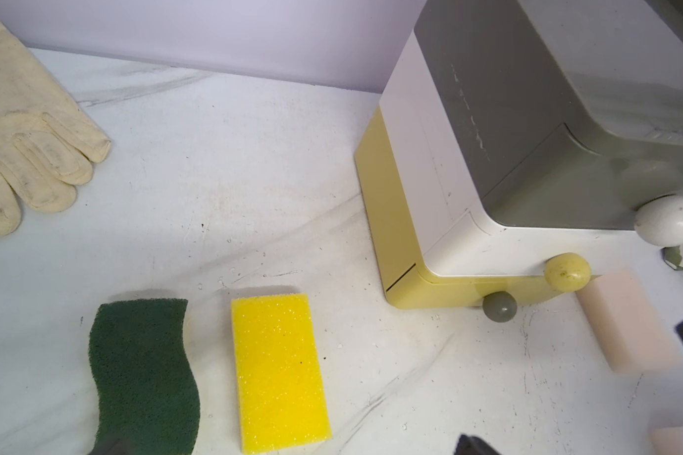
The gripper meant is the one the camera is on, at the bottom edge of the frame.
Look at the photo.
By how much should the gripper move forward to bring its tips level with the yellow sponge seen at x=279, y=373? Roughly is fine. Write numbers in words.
fourteen centimetres

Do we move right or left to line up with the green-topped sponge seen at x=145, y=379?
left

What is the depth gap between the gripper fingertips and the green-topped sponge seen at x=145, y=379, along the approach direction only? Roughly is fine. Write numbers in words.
twelve centimetres

